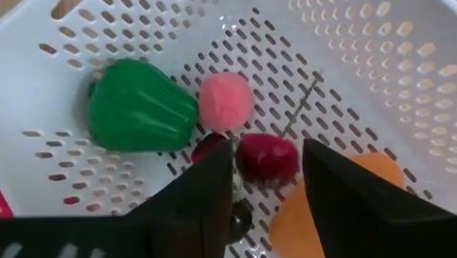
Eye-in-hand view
Operator question: how far should I jog the arm left/right and up/down to center on the green toy pepper at pixel (137, 106)? In cm, please. Answer in JSON. Use signs: + is right and down.
Answer: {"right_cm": -6.1, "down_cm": 0.0}
Measure the gap from the fingertips to the white perforated plastic tub at pixel (426, 50). In cm, please. Answer in JSON.
Answer: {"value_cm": 6.9}
Should you shift left or right to be lined up with the pink ball at pixel (224, 100)? Answer in JSON.
Answer: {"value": "left"}
Distance the end effector must still advance to draw even with the pink ball at pixel (224, 100)? In cm, please. Answer in JSON.
Answer: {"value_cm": 5.2}
What's the approach-axis offset to the green toy pepper at pixel (137, 106) from the fingertips? In cm, please. Answer in JSON.
Answer: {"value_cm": 4.1}
